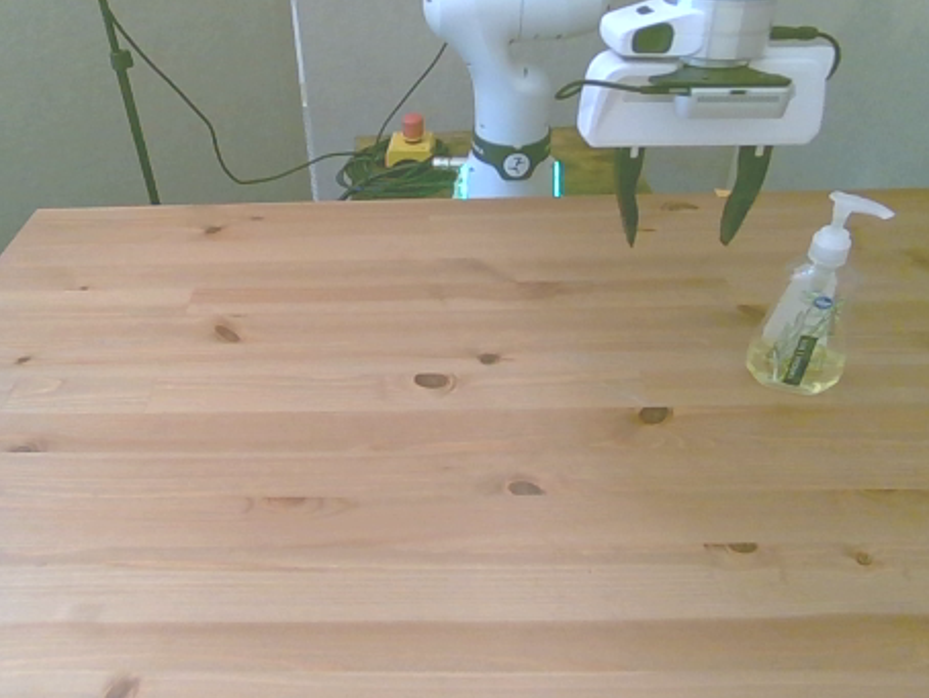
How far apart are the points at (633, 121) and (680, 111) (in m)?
0.038
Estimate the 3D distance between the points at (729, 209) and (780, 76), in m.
0.123
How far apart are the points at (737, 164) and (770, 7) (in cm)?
14.2
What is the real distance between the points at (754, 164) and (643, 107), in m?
0.116
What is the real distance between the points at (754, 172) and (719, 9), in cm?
16.0
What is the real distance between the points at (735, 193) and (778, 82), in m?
0.100
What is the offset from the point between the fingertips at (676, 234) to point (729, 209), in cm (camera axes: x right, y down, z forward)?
4.0, -2.1, -1.9
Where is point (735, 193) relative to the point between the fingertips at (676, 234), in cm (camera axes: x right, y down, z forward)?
4.1, -3.5, -3.1
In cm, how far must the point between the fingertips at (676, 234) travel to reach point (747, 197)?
6.8
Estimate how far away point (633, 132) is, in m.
0.673
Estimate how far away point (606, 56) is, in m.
0.653
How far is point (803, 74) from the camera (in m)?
0.650
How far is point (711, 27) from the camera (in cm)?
61.1
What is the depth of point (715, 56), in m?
0.621
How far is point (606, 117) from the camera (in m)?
0.668
